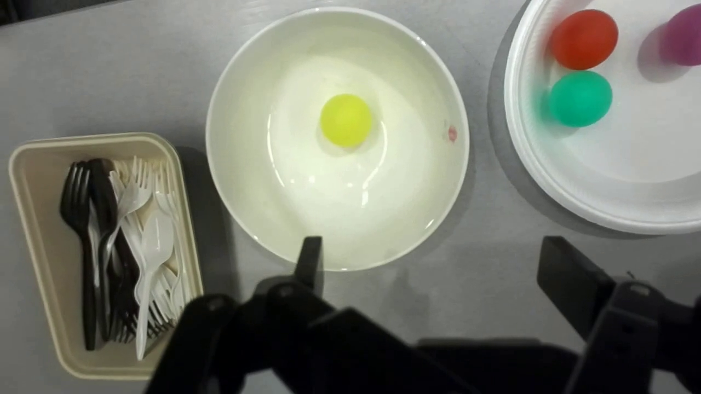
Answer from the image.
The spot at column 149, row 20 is 0 mm above the table.
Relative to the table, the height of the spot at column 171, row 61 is 0 mm.
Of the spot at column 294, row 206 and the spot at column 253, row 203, the spot at column 294, row 206 is lower.
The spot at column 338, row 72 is 21 mm above the table.
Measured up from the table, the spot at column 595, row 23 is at 44 mm.
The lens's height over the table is 340 mm.
